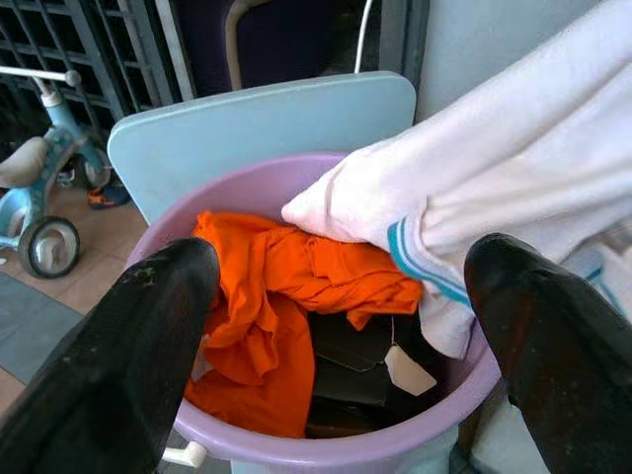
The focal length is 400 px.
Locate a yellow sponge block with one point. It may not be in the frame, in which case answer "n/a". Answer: n/a
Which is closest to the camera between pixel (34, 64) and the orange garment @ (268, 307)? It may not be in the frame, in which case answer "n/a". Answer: the orange garment @ (268, 307)
